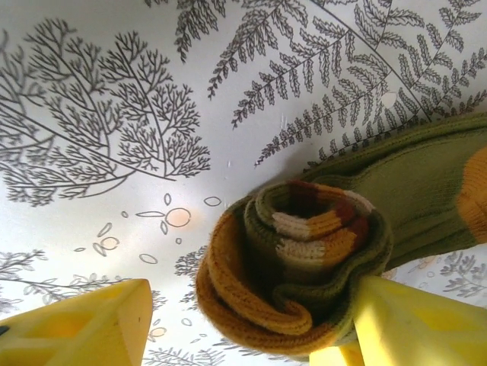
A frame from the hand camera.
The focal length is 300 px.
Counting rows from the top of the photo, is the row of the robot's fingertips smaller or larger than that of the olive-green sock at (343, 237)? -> Larger.
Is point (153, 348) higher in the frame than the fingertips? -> No.
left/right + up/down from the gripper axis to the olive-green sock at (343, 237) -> Right by 1.0 inches; up by 0.8 inches.
